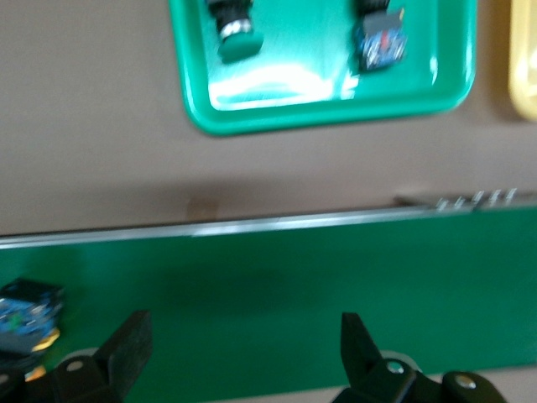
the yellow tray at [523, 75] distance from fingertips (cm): 31.1
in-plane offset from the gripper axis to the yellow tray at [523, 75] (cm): right by 23.3; up by 15.6
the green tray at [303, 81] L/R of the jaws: right
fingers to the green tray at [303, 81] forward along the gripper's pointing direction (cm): 15.0
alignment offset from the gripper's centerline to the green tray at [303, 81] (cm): right by 4.2; up by 15.4
